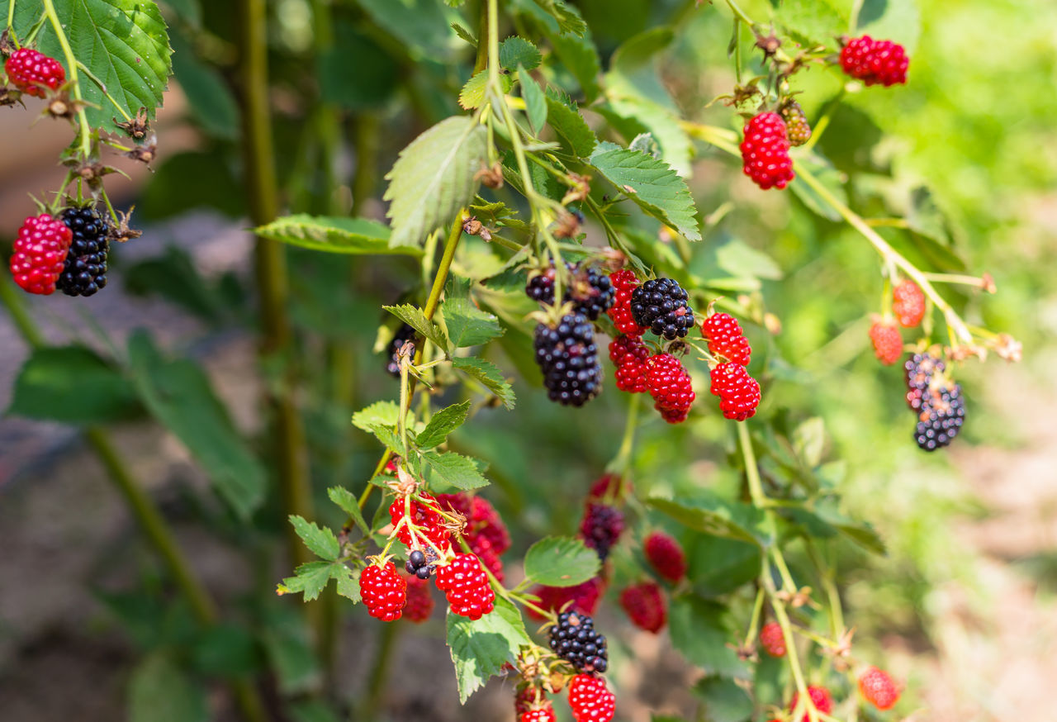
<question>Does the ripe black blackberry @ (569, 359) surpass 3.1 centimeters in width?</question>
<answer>no</answer>
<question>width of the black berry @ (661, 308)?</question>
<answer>2 centimeters</answer>
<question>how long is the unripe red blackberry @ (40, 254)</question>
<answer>2 centimeters</answer>
